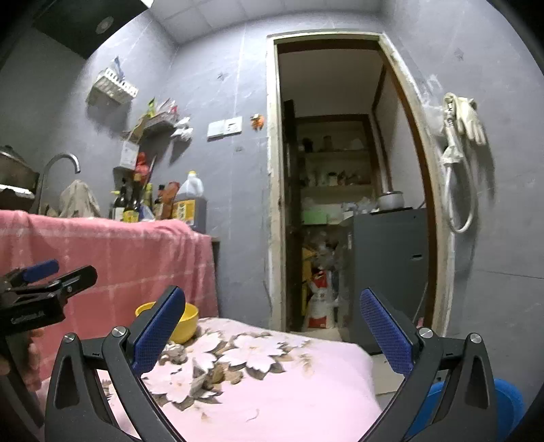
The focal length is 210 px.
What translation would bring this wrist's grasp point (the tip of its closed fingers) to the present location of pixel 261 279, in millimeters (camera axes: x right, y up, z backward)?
(-30, -165, -652)

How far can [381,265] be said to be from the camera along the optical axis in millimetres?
1000

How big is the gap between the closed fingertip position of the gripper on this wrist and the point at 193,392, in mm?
230

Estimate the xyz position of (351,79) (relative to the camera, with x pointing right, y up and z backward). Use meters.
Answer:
(0.718, 1.292, -1.398)

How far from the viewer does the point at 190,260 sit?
0.600m

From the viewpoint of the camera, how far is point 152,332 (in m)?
0.070

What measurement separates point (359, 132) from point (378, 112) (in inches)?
13.81

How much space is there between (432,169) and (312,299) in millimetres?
1281

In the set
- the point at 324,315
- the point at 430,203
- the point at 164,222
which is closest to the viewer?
the point at 164,222

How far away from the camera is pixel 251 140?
2.767 ft

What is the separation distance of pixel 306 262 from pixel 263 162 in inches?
40.87

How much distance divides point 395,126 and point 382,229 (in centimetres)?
94.5

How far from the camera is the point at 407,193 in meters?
1.304

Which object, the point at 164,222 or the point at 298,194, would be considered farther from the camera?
the point at 298,194

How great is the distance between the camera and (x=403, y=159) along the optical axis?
129.8 centimetres

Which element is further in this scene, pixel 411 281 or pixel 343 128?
pixel 343 128

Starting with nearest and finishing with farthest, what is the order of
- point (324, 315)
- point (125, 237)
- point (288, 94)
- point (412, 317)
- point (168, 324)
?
point (168, 324) < point (125, 237) < point (412, 317) < point (324, 315) < point (288, 94)

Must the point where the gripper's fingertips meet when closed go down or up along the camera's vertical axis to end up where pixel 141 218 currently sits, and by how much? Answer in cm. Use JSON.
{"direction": "up", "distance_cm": 6.8}

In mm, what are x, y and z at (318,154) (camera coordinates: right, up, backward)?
(501, 745, -2037)

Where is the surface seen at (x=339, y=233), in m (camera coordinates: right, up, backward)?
(0.507, -0.049, -1.462)

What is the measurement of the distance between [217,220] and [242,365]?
0.637 m

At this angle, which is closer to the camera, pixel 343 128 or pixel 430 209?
pixel 430 209

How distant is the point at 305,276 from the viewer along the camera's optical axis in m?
1.629

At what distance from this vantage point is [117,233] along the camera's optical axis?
354 millimetres

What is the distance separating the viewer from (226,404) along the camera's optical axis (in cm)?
18.8

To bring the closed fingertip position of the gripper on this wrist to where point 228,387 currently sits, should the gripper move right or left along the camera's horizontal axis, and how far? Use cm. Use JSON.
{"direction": "left", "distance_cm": 5.8}

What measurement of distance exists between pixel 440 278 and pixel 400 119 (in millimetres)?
1189
